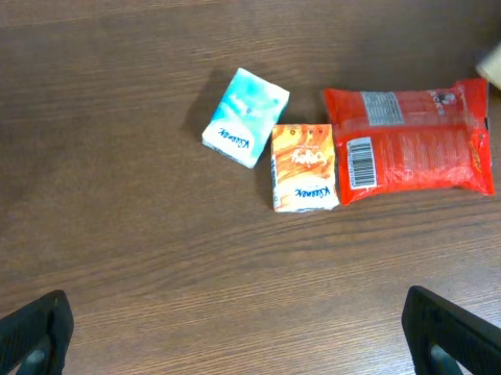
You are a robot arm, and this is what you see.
Would lifting the red bag near x=409, y=141 straight up in the picture leave it on the left side of the image? -> no
Mirror this picture across its vertical midline: is the barcode near x=362, y=165 now right or left of centre? -> left
